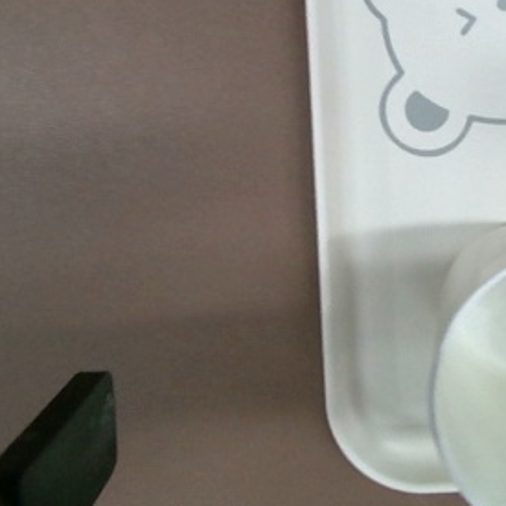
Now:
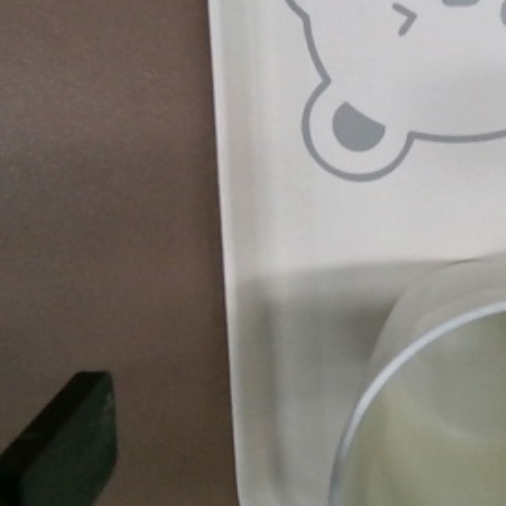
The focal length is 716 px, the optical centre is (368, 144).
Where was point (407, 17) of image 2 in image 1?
[468, 20]
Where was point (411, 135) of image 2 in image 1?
[470, 118]
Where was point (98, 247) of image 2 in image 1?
[208, 210]
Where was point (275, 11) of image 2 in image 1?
[358, 15]
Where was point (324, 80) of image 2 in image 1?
[398, 72]
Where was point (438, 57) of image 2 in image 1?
[494, 54]
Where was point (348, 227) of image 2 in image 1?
[417, 194]
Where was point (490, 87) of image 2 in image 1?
out of view
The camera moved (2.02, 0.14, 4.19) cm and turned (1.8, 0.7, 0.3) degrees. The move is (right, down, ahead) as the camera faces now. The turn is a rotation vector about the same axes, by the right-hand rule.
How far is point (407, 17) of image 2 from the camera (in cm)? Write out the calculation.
In image 1: (468, 20)
Lens distortion: small
Without the rotation = (468, 20) rotated by (-1.8, -0.7, -0.3) degrees = (458, 43)
Parallax in x = 458 − 407 = 51 px
Pixels from centre = 458 − 368 = 90 px
Depth = (focal length × move right − pixels from centre × move ahead) / parallax = (716 × 2.02 − 90 × 4.19) / 51 = (1446.32 − 377.1) / 51 = 1069.22 / 51 = 21.0 cm
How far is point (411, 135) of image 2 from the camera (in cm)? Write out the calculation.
In image 1: (470, 118)
Lens distortion: small
Without the rotation = (470, 118) rotated by (-1.8, -0.7, -0.3) degrees = (461, 140)
Parallax in x = 461 − 411 = 50 px
Pixels from centre = 461 − 368 = 93 px
Depth = (focal length × move right − pixels from centre × move ahead) / parallax = (716 × 2.02 − 93 × 4.19) / 50 = (1446.32 − 389.67) / 50 = 1056.65 / 50 = 21.1 cm
